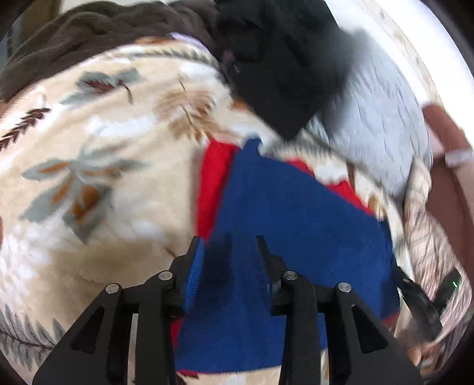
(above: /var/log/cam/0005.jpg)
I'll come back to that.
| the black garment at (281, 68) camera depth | 263 mm. |
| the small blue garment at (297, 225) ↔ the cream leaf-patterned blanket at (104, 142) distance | 239 mm. |
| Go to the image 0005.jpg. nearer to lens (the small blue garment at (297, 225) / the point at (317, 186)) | The small blue garment at (297, 225). |
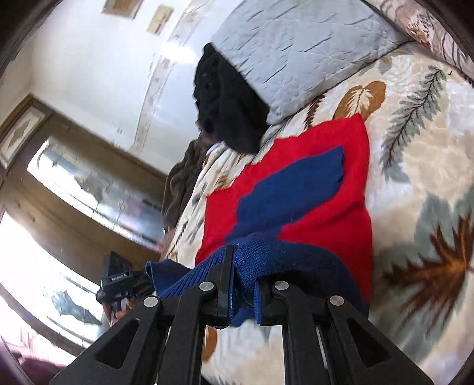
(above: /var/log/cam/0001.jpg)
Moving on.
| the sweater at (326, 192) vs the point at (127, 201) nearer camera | The sweater at (326, 192). |
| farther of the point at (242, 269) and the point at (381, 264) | The point at (381, 264). |
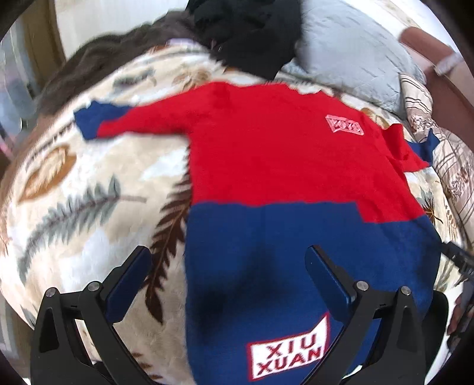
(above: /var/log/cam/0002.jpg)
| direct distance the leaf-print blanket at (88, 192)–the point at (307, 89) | 492 mm. |
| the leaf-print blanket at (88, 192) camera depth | 173 mm. |
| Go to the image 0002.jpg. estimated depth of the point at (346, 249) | 150 mm. |
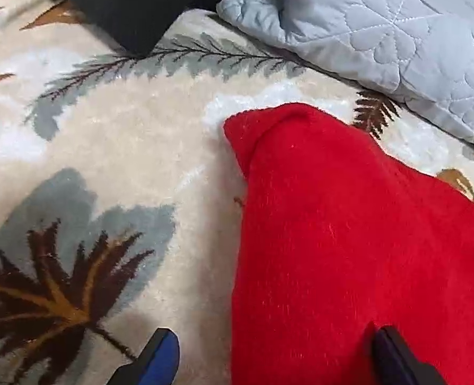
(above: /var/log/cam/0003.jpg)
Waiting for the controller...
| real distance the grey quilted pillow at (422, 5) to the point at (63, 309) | 333 mm. |
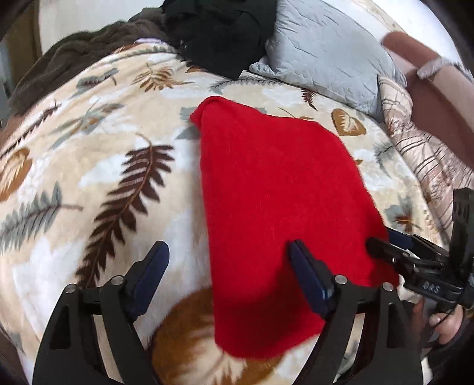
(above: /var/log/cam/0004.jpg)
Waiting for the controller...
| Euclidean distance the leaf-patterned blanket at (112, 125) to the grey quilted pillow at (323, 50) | 540 mm. |
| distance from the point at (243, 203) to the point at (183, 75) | 380 mm. |
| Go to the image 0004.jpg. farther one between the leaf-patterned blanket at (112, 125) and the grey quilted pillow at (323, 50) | The grey quilted pillow. |
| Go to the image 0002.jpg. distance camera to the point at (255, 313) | 124 mm. |
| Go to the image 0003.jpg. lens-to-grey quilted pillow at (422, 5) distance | 219 mm. |
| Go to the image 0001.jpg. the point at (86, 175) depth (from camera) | 994 mm. |
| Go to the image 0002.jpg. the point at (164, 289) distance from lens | 136 mm. |
